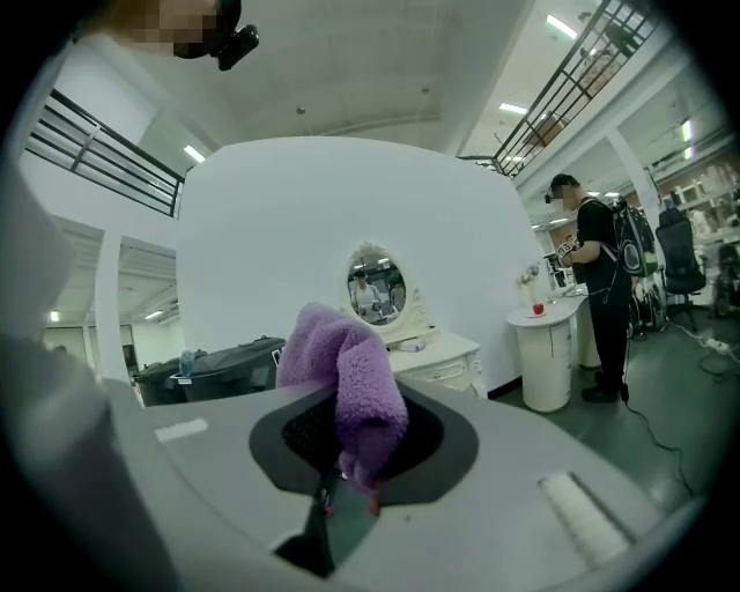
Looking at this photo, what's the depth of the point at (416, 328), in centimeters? Roughly 128.7 cm from the viewpoint.
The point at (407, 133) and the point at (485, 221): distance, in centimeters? Approximately 367.9 cm.
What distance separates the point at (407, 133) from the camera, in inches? That's 128.6 in.
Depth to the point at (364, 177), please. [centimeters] 139.4 cm.
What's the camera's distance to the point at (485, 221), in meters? Roughly 1.362 m from the viewpoint.
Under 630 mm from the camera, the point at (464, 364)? No.
